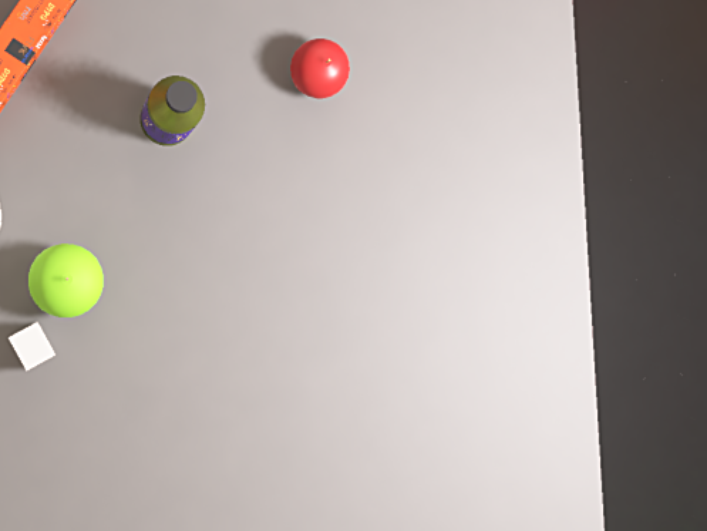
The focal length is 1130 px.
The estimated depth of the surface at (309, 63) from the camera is 1.22 m.
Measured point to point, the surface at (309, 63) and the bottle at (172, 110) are 0.18 m apart.
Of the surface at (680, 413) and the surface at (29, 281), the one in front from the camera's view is the surface at (29, 281).
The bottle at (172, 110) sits 1.12 m from the camera.
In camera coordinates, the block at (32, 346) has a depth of 1.13 m.
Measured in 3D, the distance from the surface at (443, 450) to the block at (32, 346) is 0.48 m.
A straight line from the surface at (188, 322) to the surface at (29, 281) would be 0.18 m long.
